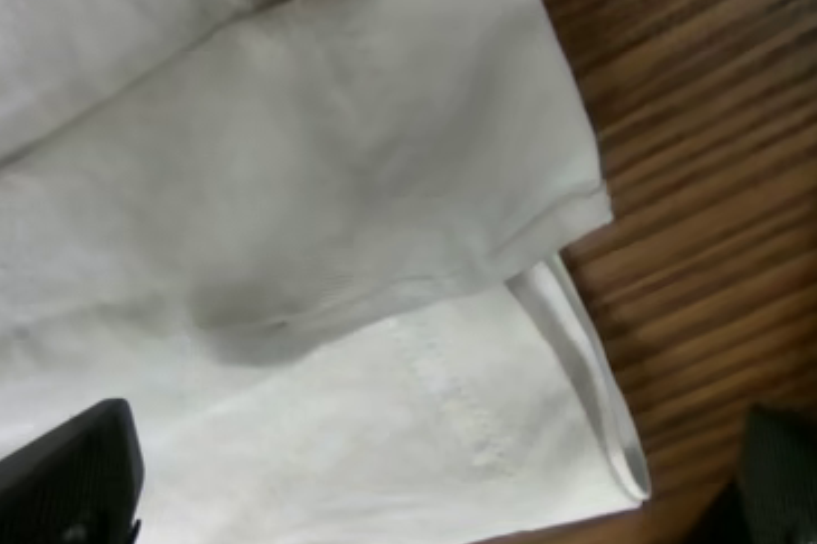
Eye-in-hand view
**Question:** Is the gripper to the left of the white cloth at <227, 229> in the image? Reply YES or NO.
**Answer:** NO.

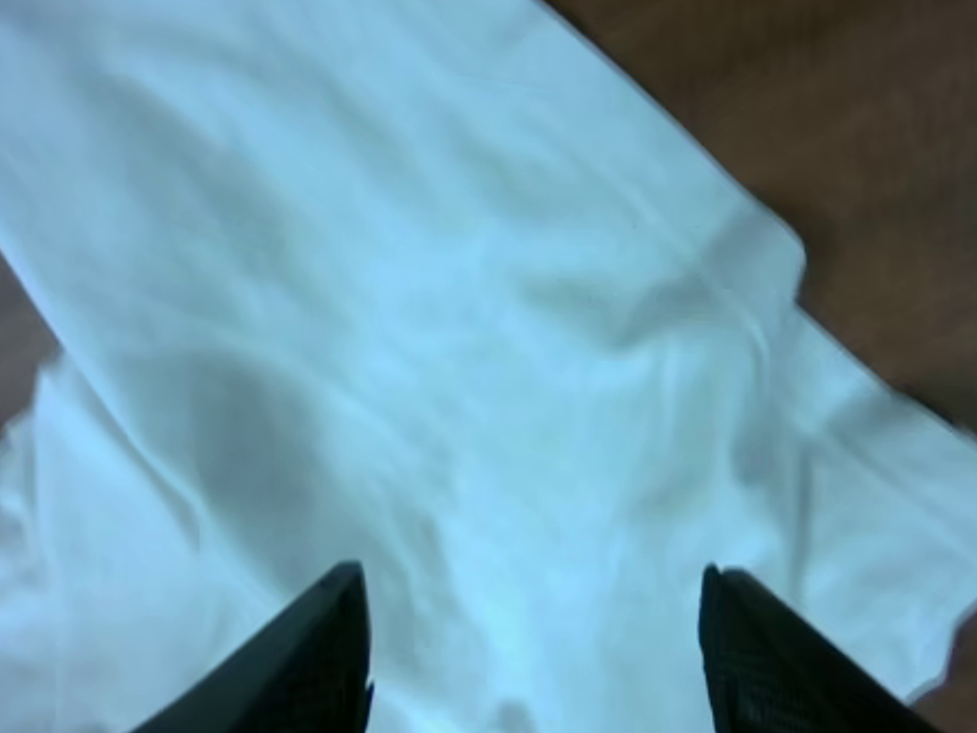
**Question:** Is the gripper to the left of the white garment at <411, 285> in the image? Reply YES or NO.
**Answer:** NO.

